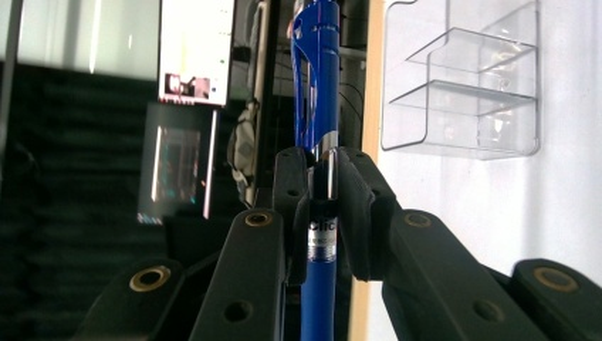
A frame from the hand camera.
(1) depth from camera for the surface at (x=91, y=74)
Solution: 1.88 m
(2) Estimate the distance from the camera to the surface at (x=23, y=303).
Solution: 1.96 m
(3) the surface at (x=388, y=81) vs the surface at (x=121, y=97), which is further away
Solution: The surface at (x=121, y=97)
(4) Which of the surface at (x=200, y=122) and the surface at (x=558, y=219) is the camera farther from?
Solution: The surface at (x=200, y=122)
